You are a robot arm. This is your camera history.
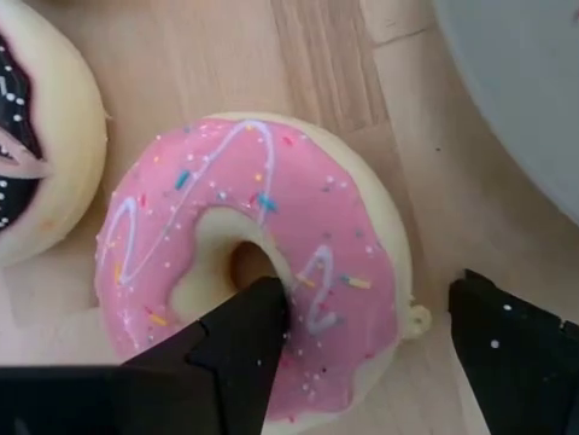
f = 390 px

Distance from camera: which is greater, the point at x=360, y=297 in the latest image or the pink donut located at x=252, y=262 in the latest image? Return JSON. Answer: {"value": "pink donut located at x=252, y=262 in the latest image"}
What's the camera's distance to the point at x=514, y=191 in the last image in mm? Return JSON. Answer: {"value_mm": 93}
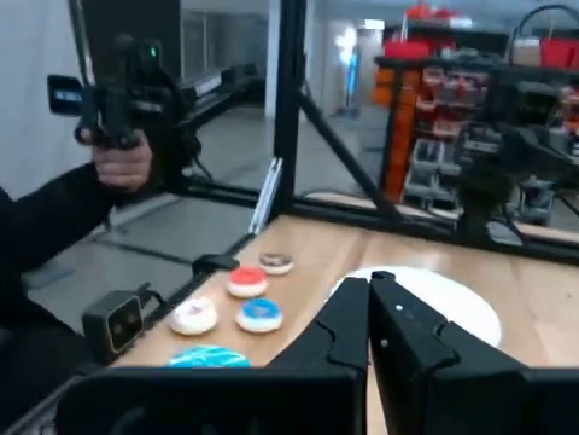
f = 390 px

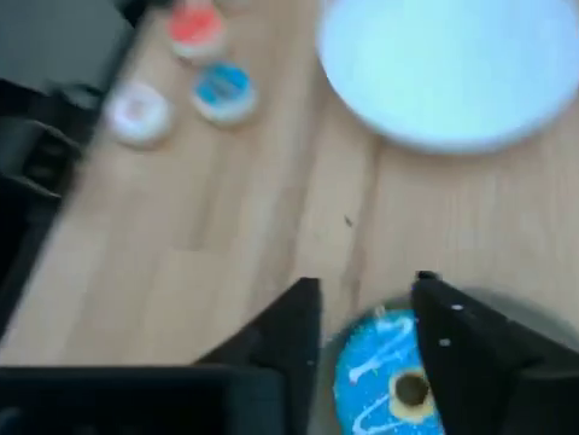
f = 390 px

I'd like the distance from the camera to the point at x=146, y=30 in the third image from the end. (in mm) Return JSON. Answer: {"value_mm": 119}
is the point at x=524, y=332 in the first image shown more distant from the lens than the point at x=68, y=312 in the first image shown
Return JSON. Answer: {"value": false}
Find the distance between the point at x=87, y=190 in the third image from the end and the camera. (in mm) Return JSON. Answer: {"value_mm": 117}
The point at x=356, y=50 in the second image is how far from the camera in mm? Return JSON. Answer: {"value_mm": 4357}
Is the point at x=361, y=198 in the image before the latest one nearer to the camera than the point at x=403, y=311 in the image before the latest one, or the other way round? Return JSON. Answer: {"value": "point at x=403, y=311 in the image before the latest one"}
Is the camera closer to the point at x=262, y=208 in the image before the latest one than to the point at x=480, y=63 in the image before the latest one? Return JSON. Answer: {"value": true}
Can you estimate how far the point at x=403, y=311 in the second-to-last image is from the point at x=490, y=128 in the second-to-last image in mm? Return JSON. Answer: {"value_mm": 489}
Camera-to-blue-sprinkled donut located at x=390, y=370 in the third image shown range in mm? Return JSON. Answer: {"value_mm": 195}
